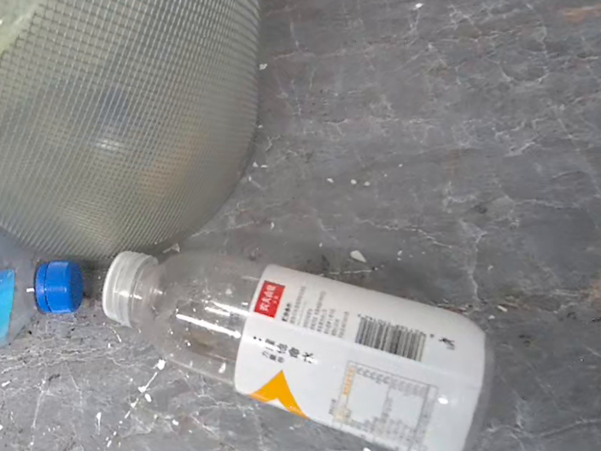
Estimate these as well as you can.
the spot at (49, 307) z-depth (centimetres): 31.4
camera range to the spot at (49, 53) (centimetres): 17.9
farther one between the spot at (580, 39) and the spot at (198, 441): spot at (580, 39)
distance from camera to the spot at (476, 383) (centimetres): 28.3
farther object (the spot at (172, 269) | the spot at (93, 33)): spot at (172, 269)
